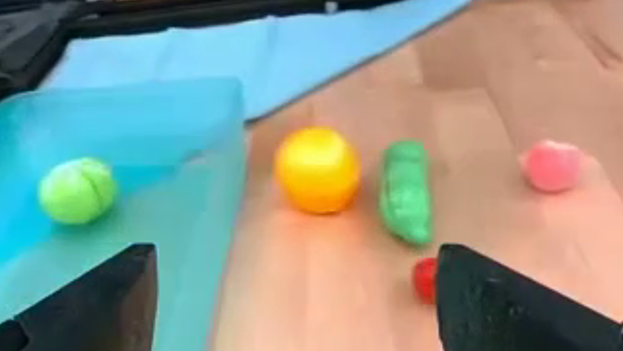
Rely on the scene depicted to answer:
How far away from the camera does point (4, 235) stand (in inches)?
16.61

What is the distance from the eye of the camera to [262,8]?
70.6 centimetres

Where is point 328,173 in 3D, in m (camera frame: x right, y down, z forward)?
(0.010, -0.001, 0.392)

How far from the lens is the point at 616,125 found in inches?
18.33

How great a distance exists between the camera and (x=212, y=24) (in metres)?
0.704

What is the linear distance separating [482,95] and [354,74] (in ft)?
0.377

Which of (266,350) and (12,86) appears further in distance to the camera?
(12,86)

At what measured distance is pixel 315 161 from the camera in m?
0.392

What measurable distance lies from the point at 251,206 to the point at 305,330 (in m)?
0.116

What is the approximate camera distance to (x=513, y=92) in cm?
51.6

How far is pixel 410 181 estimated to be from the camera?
39.0 centimetres

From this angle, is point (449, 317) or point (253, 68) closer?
point (449, 317)

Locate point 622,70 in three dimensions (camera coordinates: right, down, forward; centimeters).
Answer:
(24.6, -8.4, 52.7)

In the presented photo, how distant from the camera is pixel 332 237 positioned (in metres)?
0.395

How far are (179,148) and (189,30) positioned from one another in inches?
10.58

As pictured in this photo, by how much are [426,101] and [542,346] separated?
1.487 feet

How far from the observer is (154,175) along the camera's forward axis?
0.468 m

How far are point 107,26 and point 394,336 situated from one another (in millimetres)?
546

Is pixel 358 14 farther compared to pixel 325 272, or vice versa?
pixel 358 14

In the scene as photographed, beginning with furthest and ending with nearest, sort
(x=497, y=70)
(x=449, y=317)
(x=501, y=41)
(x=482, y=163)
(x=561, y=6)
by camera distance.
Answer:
1. (x=561, y=6)
2. (x=501, y=41)
3. (x=497, y=70)
4. (x=482, y=163)
5. (x=449, y=317)

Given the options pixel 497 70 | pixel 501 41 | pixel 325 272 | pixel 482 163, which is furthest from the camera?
pixel 501 41

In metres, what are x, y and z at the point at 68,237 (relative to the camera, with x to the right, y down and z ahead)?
(-0.167, 0.043, 0.417)

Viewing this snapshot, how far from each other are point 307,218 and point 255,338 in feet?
0.331
